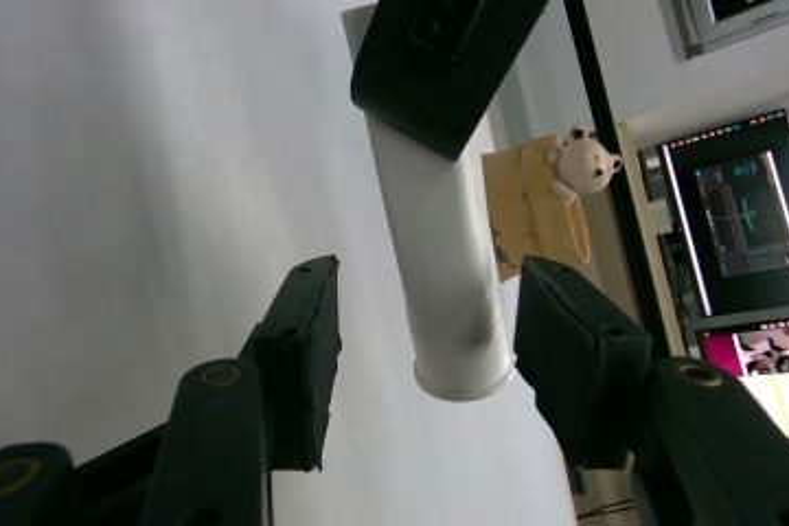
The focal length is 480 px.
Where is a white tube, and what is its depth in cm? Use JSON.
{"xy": [430, 185], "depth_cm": 8.2}
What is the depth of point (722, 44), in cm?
120.1
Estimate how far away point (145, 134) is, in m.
0.129
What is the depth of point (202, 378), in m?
0.066
